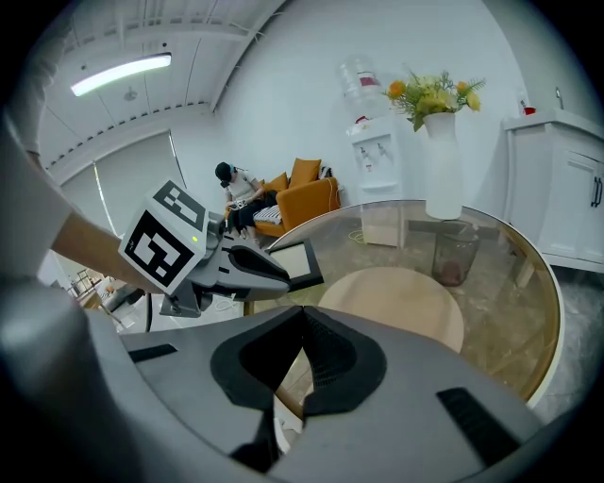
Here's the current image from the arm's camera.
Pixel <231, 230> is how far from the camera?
Pixel <231, 230> sits about 4.6 ft away.

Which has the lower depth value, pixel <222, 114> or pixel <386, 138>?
Should be pixel <386, 138>.

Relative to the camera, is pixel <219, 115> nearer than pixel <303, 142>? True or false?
False

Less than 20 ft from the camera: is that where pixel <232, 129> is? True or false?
True

